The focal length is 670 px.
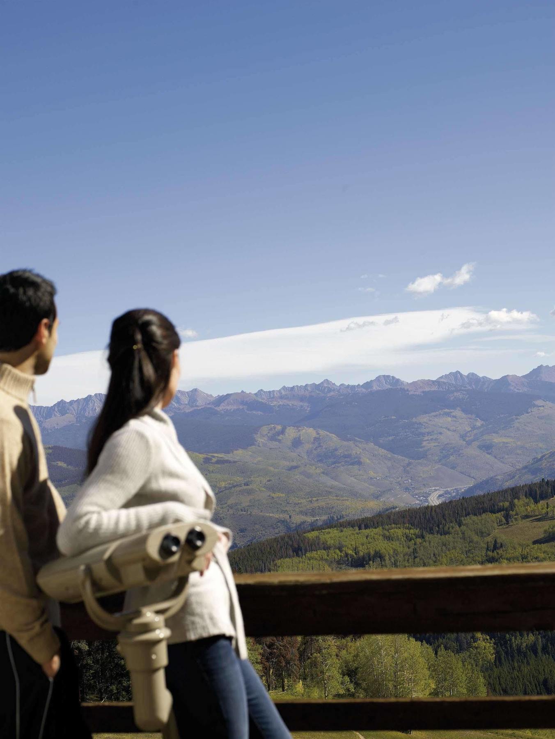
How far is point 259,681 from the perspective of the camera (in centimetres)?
252

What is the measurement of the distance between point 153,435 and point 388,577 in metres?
1.23

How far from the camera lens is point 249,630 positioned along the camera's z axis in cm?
298

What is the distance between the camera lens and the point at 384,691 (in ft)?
202

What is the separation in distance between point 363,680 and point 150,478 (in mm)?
58307

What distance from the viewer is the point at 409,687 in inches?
2399

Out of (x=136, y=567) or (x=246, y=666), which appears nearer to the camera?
(x=136, y=567)

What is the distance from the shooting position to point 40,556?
2479mm

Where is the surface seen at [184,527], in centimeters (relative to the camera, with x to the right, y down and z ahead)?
(-28, 47, 201)

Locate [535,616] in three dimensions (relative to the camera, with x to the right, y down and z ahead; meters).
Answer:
(1.08, 1.03, 2.81)

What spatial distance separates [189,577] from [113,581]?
32cm

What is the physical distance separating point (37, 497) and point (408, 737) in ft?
8.75

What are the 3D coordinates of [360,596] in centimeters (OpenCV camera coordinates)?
(36, 98, 290)

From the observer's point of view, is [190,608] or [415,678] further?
[415,678]

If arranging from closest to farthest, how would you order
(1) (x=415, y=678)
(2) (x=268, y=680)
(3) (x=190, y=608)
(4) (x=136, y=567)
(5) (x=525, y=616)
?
1. (4) (x=136, y=567)
2. (3) (x=190, y=608)
3. (5) (x=525, y=616)
4. (2) (x=268, y=680)
5. (1) (x=415, y=678)

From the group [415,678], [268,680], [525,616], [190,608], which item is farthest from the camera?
[415,678]

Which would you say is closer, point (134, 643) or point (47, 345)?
point (134, 643)

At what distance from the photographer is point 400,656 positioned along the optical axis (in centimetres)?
6438

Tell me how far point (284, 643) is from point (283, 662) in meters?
2.37

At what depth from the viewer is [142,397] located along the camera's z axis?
249 cm

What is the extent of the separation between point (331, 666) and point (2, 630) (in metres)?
52.9

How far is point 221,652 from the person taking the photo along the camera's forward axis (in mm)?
2371

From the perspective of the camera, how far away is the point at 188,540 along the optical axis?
2.03 meters
